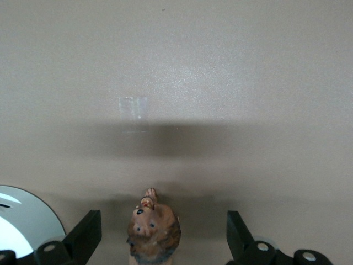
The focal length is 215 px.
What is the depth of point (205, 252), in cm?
19.8
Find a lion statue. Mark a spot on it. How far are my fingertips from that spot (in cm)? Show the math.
Where the fingertips would meet: pixel (164, 215), depth ≈ 16.4 cm
Lion statue: pixel (153, 231), depth ≈ 12.4 cm
Forward = object depth - fingertip depth = 12.4 - 16.4 = -4.0 cm
Right of the fingertips ≈ -0.4 cm
Down from the fingertips ≈ -0.6 cm
Distance = √(forward² + right² + down²) = √((-4.0)² + (-0.4)² + (-0.6)²) = 4.1 cm
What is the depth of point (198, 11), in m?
0.172
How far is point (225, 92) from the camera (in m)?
0.180
